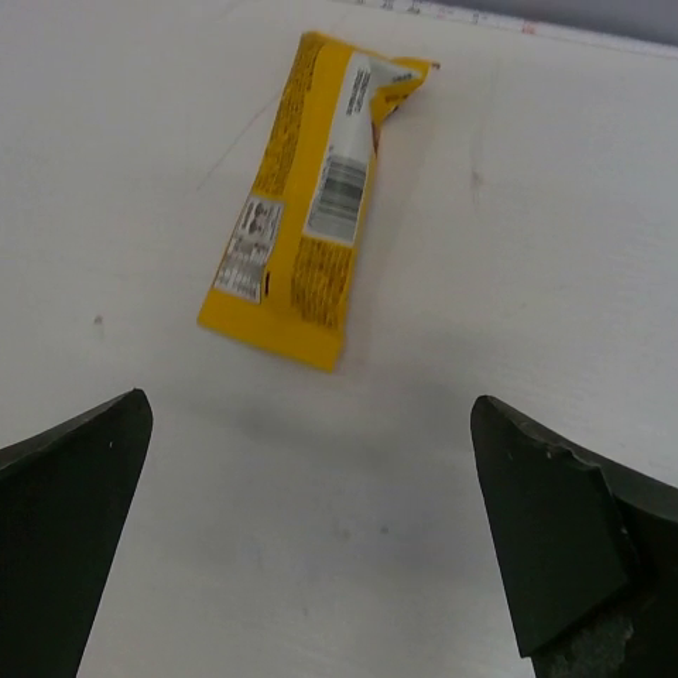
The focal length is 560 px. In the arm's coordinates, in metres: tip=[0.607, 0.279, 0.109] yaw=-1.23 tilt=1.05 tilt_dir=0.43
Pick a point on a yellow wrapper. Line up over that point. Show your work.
Yellow wrapper: at (277, 297)
Spot straight below the gripper: (347, 417)
Offset right in the picture ≈ -0.028 m
Offset up in the picture ≈ 0.048 m
Picture right, in the arm's axes = (cos(yaw), sin(yaw)) = (cos(-1.23), sin(-1.23)) = (0.334, -0.942)
Picture up, in the arm's axes = (-sin(yaw), cos(yaw)) = (0.942, 0.334)
Move = offset right × picture right + offset up × picture up = -0.028 × (0.334, -0.942) + 0.048 × (0.942, 0.334) = (0.036, 0.042) m
Target = tip + move = (0.607, 0.279) + (0.036, 0.042) = (0.643, 0.321) m
Length of the move = √(0.036² + 0.042²) = 0.055 m
Already lined up (within 0.02 m)? 0.055 ≥ 0.02, so no
